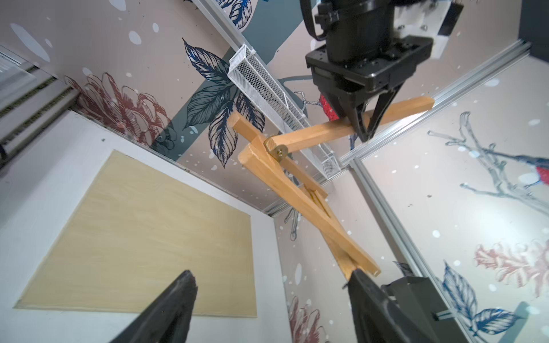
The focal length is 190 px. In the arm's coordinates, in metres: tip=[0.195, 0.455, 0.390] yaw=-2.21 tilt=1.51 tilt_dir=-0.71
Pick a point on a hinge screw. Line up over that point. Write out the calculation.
Hinge screw: at (279, 151)
Where the gripper would land: below the picture
Offset right in the picture ~ 0.002 m
Offset up in the picture ~ 0.126 m
Picture right, in the arm's axes = (cos(yaw), sin(yaw)) = (cos(-2.21), sin(-2.21)) = (-0.597, -0.803)
Picture up, in the arm's axes = (-sin(yaw), cos(yaw)) = (0.803, -0.597)
Move = offset right * picture right + offset up * picture up = 0.002 * (-0.597, -0.803) + 0.126 * (0.803, -0.597) = (0.100, -0.077) m
Goal = tip + move = (0.195, 0.455) + (0.100, -0.077) = (0.295, 0.378) m
Length of the move = sqrt(0.100**2 + (-0.077)**2) = 0.126 m
Lined up before moving (within 0.02 m)? 0.126 >= 0.02, so no
